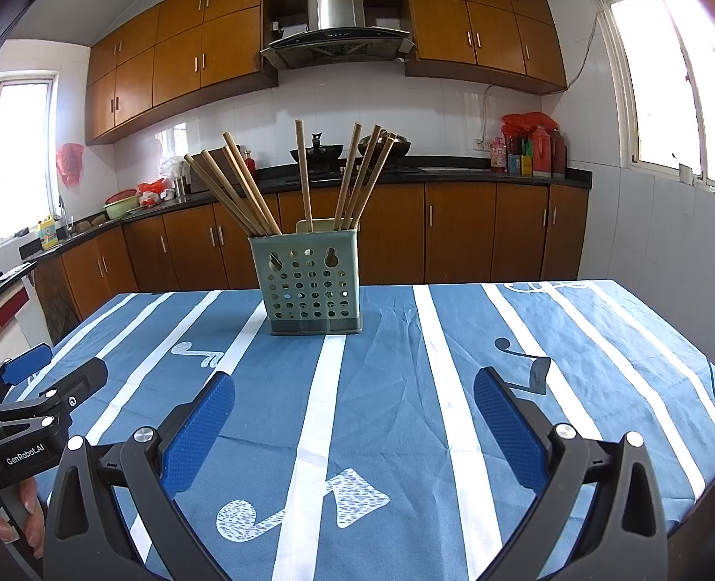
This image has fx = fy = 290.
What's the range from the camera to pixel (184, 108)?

155.7 centimetres

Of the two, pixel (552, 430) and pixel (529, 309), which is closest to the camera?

pixel (552, 430)

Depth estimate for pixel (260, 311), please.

46.6 centimetres

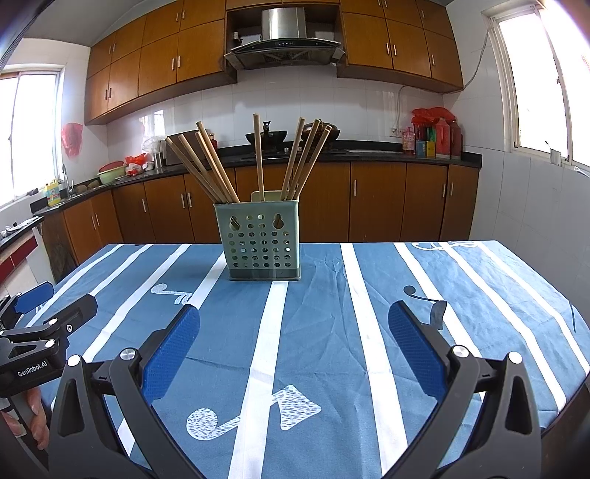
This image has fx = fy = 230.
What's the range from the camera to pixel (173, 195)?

149.3 centimetres

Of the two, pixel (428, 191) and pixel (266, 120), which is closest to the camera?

pixel (428, 191)

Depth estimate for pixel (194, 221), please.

158.3 centimetres

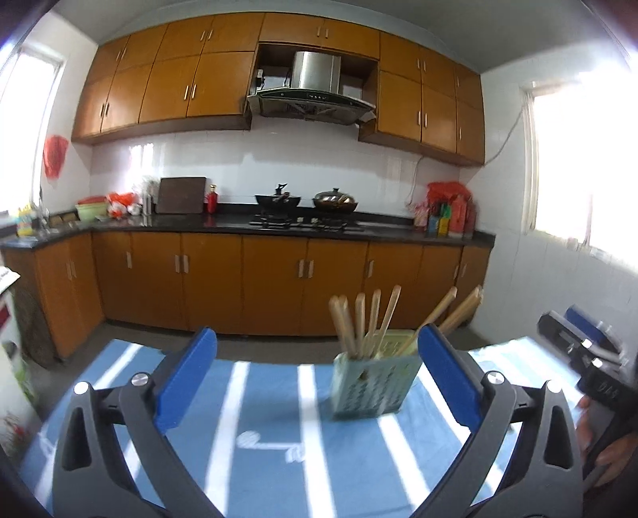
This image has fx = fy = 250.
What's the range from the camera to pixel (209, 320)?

148.1 centimetres

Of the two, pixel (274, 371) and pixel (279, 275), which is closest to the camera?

pixel (274, 371)

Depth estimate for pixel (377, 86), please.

145.2 centimetres

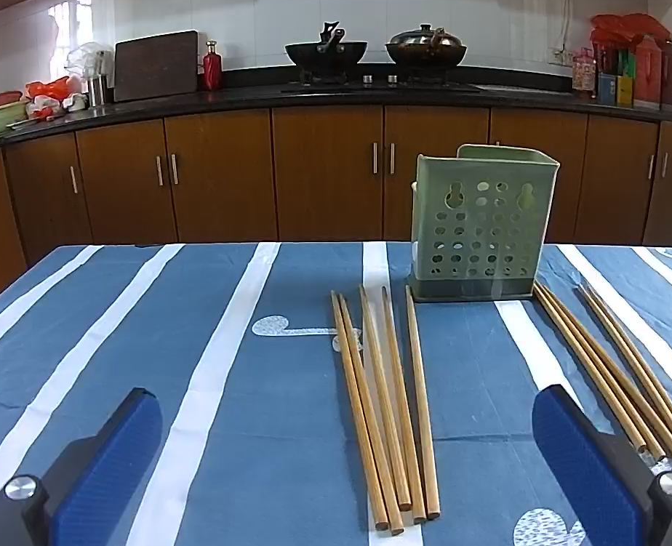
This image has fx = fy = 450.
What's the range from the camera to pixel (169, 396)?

31.5 centimetres

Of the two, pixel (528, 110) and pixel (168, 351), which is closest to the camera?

pixel (168, 351)

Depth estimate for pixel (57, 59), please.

180.9 centimetres

